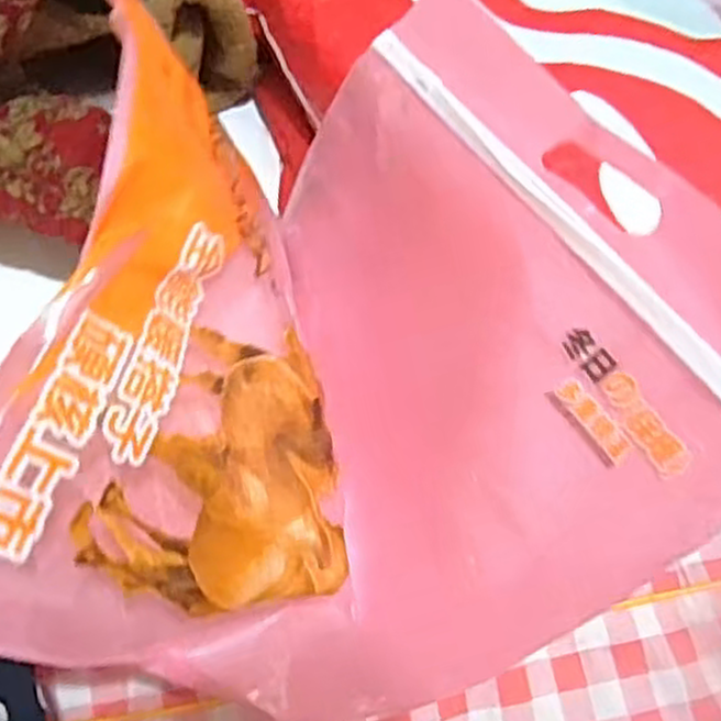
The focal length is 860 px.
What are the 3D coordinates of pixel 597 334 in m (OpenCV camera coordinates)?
(0.096, -0.011, 0.348)

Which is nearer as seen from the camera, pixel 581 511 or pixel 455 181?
pixel 581 511

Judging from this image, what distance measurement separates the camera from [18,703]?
0.272m

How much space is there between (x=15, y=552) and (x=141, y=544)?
0.131 feet

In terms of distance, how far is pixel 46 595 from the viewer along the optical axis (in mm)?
276

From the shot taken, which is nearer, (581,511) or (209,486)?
(209,486)

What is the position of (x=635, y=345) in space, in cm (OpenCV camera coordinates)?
(10.8, -0.6, 33.9)

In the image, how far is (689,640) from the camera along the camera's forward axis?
39.4 centimetres

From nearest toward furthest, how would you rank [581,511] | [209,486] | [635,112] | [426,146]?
[209,486] < [581,511] < [426,146] < [635,112]

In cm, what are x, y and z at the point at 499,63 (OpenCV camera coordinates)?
(6.8, -14.6, 41.9)

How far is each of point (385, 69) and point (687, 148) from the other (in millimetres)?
167

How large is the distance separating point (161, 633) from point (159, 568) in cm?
3.6

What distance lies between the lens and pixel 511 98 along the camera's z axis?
410mm

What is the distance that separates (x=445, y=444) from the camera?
37.1 cm

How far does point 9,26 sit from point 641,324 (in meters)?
0.322

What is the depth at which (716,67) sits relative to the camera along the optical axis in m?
0.475

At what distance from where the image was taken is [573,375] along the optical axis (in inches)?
13.79

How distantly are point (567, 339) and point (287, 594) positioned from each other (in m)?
0.151

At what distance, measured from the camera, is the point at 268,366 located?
1.078 ft

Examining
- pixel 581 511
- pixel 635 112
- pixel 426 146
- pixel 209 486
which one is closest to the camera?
pixel 209 486

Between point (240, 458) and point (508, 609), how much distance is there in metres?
0.120

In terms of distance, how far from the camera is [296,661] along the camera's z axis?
1.138 ft

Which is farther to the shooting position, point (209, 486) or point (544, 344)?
point (544, 344)
